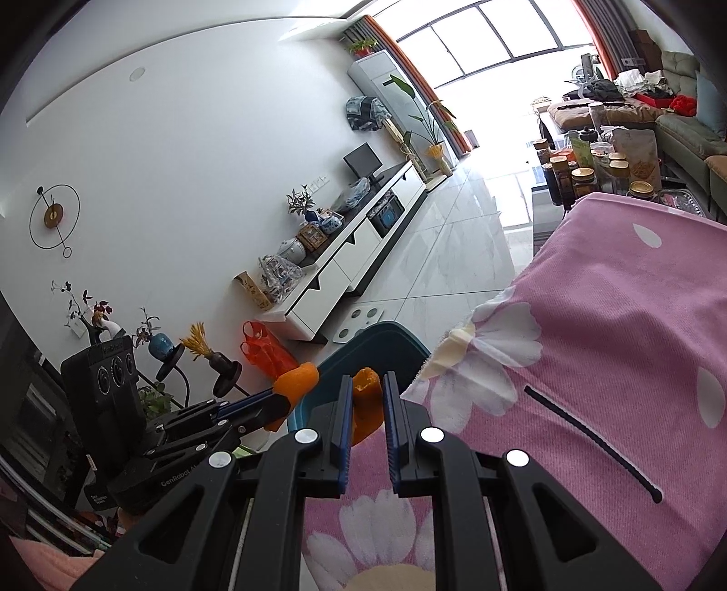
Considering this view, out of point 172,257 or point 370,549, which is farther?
point 172,257

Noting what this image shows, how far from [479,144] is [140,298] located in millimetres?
3568

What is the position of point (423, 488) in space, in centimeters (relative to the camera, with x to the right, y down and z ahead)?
(1.7, 5.3, 7.3)

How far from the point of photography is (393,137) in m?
2.283

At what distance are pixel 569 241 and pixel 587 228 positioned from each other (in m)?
0.029

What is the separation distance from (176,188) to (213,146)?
1.236ft

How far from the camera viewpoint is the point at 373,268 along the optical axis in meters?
1.826

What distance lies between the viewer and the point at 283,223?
1.696 meters

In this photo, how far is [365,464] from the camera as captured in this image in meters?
0.166

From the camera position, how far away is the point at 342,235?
5.399 feet

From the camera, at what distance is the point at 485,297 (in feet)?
3.717

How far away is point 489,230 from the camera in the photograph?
1.466 m

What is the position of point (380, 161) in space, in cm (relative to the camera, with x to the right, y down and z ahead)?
(12.5, -138.3, 225.8)

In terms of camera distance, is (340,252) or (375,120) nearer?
(340,252)

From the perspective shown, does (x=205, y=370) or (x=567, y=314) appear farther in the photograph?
(x=205, y=370)

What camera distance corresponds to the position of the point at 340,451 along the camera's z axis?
3.29 inches

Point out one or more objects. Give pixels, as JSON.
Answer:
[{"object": "black cable tie", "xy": [595, 439]}, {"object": "pink floral cloth", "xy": [613, 341]}]

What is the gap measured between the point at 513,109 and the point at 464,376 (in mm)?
4109
